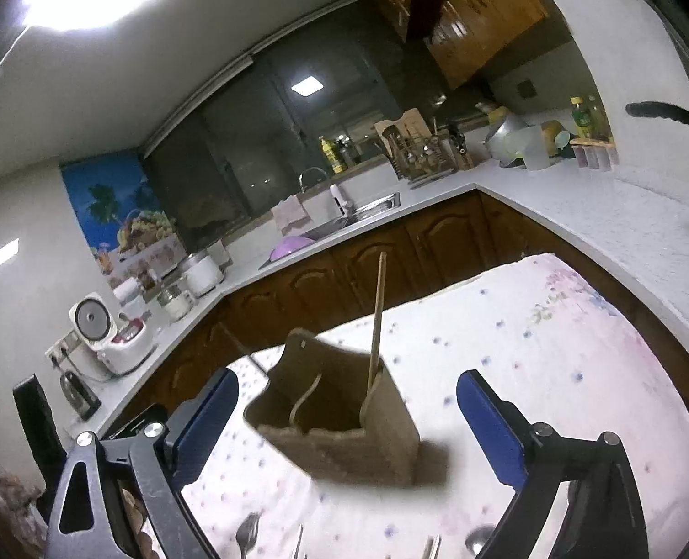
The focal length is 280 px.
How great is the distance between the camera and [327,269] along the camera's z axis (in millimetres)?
1337

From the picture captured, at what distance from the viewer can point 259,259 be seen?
1.801 meters

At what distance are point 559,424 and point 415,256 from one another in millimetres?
1070

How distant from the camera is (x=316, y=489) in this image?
0.273 m

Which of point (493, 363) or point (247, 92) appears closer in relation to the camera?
point (493, 363)

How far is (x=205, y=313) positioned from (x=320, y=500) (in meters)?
1.302

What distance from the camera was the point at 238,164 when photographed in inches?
74.98

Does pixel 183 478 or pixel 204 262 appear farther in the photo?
pixel 204 262

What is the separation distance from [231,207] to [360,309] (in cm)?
136.7

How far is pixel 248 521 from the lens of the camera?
249 mm

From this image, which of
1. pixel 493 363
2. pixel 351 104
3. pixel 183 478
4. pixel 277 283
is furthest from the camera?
pixel 351 104

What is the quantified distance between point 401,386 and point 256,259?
1686 mm

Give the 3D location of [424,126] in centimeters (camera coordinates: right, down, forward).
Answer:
(43.9, -84.9, 135.1)

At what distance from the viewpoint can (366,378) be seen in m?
0.252

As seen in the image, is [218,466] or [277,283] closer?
[218,466]

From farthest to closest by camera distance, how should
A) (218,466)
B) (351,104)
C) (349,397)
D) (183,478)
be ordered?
(351,104), (218,466), (349,397), (183,478)

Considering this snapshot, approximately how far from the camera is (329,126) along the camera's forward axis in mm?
1686

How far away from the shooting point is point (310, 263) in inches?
52.71

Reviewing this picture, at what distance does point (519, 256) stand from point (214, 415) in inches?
38.56

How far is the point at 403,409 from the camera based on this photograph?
25.4 centimetres

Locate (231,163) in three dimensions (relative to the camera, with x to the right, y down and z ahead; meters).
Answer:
(-0.862, -0.895, 1.910)

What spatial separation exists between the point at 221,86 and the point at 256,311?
1.698 metres

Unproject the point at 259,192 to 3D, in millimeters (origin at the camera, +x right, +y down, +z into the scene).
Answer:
(-630, -648, 1964)
